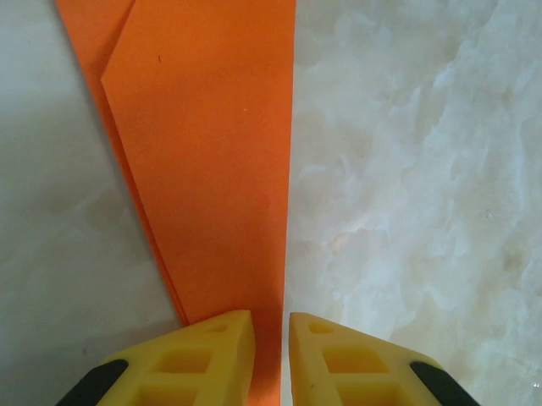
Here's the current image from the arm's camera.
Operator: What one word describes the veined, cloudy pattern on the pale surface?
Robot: Marbled
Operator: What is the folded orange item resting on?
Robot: A pale, stone-look surface
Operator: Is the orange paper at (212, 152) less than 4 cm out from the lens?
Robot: nope
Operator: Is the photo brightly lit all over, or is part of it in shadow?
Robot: Part of it is in shadow
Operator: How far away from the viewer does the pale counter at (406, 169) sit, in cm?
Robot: The distance between the camera and the pale counter at (406, 169) comes out to 12.7 cm.
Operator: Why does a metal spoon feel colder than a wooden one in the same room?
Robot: Metal conducts heat away from your hand faster than wood does.
